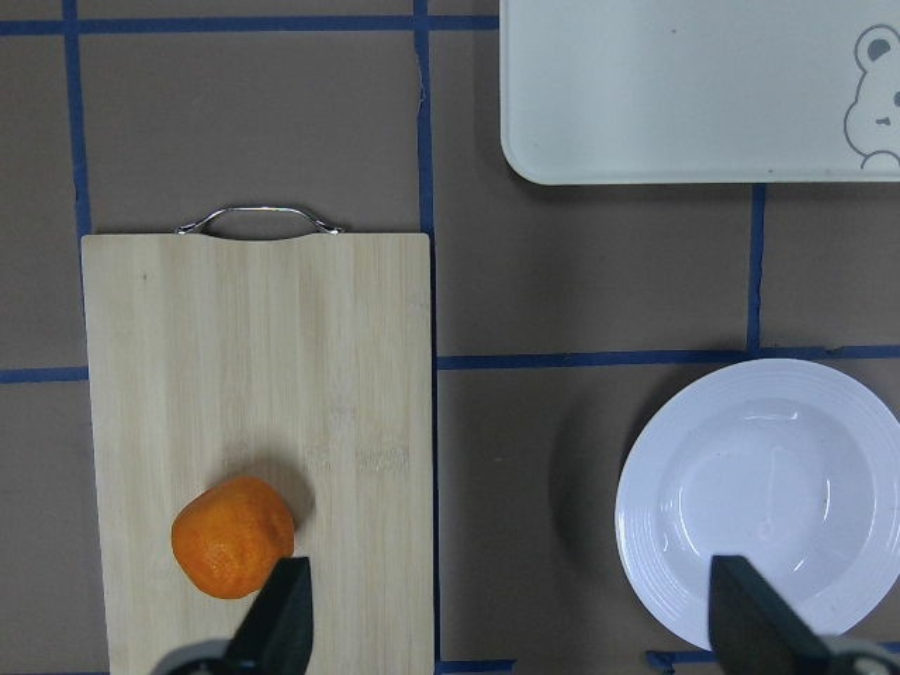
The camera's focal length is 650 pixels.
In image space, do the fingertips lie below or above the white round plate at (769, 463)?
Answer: below
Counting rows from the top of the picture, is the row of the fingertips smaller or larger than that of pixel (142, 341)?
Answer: larger
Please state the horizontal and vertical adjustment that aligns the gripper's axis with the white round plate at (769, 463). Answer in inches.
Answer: right: 8.9 inches / down: 2.8 inches
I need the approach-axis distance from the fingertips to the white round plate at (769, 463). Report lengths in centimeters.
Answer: about 32.3 centimeters
